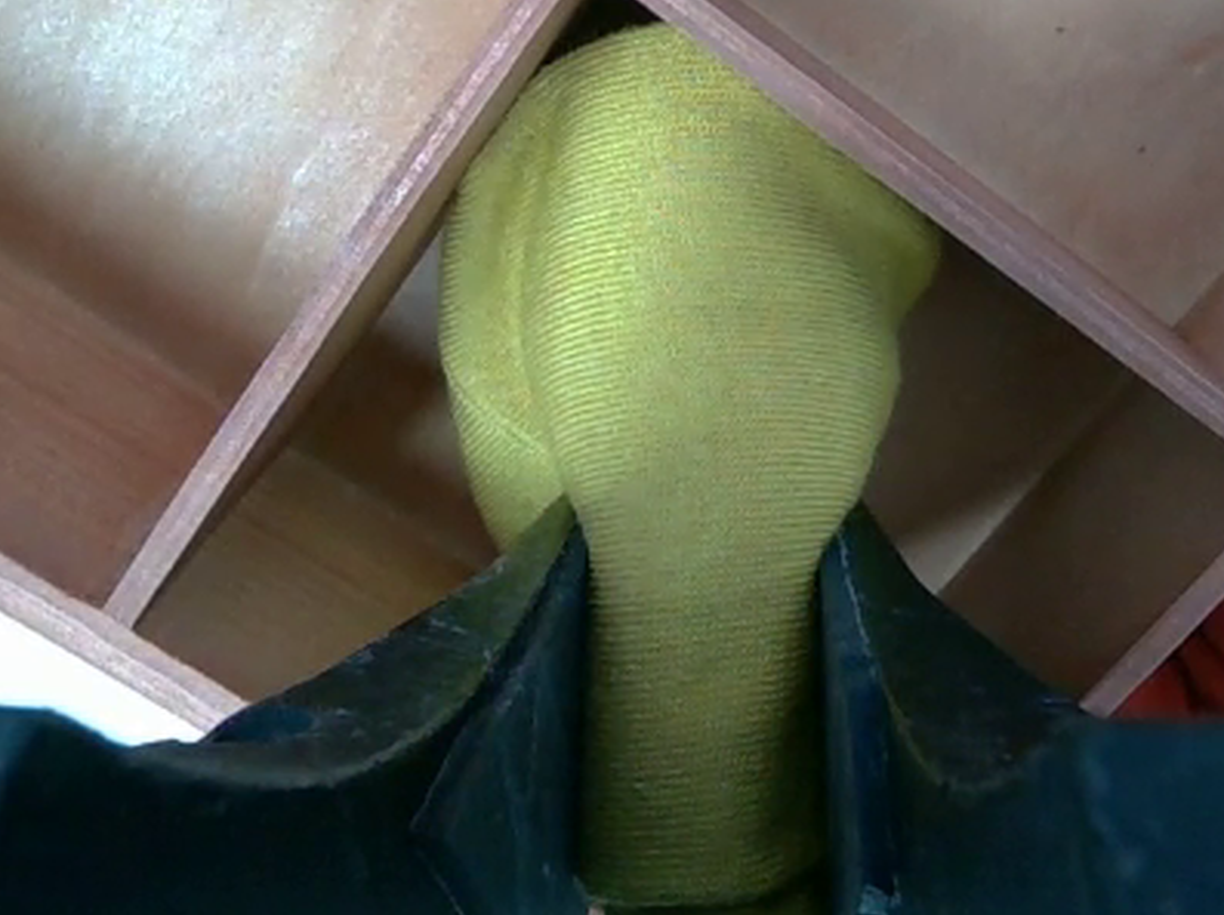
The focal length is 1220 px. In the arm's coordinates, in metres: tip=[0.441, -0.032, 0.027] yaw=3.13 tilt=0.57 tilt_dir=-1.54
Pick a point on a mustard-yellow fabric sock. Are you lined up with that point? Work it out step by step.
Mustard-yellow fabric sock: pixel (682, 284)
Going straight down, the gripper lands at: (715, 504)
Error right in the picture ≈ -0.001 m
Error up in the picture ≈ 0.035 m
Picture right, in the arm's axes = (cos(yaw), sin(yaw)) = (cos(3.13), sin(3.13)) = (-1.000, 0.012)
Picture up, in the arm's axes = (-sin(yaw), cos(yaw)) = (-0.012, -1.000)
Move = error right * picture right + error up * picture up = -0.001 * (-1.000, 0.012) + 0.035 * (-0.012, -1.000) = (0.001, -0.035) m
Target = tip + move = (0.441, -0.032) + (0.001, -0.035) = (0.442, -0.067) m
Distance to move = sqrt(0.001^2 + (-0.035)^2) = 0.035 m
Lined up (within 0.02 m)? 0.035 >= 0.02, so no
